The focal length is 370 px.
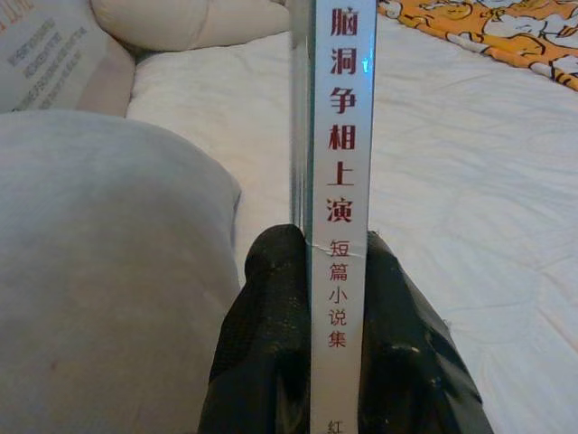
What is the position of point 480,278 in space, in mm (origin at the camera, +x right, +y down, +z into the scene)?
(163, 51, 316)

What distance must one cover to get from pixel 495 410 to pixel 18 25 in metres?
0.674

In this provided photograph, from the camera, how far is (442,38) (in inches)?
32.31

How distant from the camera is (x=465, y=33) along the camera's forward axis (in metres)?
0.814

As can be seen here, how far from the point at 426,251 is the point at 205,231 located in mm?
205

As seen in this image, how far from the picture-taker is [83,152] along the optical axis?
24.4 centimetres

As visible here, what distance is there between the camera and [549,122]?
20.23 inches

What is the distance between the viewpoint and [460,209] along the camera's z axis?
0.388 m

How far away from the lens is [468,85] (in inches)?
24.76

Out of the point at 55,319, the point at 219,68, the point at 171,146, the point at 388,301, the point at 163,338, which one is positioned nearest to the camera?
the point at 388,301

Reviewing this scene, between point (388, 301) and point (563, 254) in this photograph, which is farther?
point (563, 254)

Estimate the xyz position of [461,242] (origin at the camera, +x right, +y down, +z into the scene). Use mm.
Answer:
(161, 23, 350)

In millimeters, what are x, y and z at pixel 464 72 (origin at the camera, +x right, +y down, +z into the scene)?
(315, -267, 669)

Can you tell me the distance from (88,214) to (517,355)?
29.8 cm

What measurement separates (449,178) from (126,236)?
36.5 centimetres

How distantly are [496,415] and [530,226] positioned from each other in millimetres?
204

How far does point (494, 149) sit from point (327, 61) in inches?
19.17

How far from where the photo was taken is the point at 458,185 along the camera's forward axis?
422 mm

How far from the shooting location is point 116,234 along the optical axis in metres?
0.202

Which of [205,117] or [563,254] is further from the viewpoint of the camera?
[205,117]

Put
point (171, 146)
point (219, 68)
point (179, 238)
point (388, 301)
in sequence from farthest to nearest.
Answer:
point (219, 68), point (171, 146), point (179, 238), point (388, 301)

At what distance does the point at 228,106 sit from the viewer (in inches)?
25.23

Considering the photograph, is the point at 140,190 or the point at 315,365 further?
the point at 140,190
